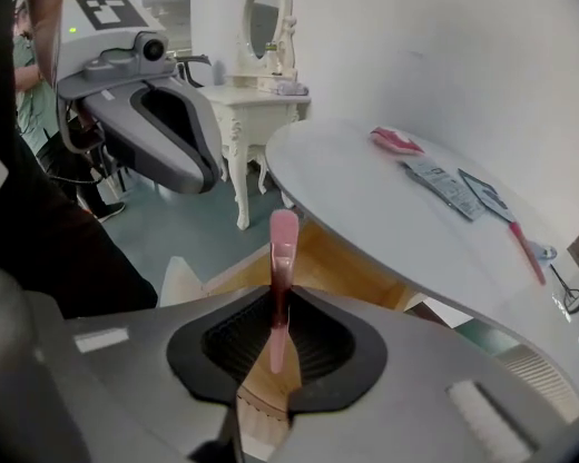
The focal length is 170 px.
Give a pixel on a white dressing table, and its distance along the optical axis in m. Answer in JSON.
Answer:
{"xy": [252, 96], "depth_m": 0.616}

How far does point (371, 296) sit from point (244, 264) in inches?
10.46

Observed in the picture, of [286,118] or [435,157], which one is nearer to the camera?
[435,157]

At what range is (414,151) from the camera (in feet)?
0.88

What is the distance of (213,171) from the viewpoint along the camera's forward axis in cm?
9.9

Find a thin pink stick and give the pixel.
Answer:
(283,246)

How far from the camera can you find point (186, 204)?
129.5 centimetres

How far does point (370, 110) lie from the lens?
1.786ft

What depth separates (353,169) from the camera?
0.22 meters

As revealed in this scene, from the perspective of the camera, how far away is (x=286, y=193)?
18.7cm

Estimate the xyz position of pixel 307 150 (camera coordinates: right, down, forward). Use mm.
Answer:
(31, -130, 252)

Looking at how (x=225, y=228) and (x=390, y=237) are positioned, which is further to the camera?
(x=225, y=228)

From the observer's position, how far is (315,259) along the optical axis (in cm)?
38.5

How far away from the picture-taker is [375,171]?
221 mm

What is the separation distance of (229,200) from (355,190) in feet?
4.18

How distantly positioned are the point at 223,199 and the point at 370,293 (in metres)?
1.29

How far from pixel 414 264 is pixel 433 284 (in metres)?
0.02

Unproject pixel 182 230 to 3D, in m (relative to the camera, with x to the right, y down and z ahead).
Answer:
(-0.774, 0.011, 1.095)

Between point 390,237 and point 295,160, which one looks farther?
point 295,160
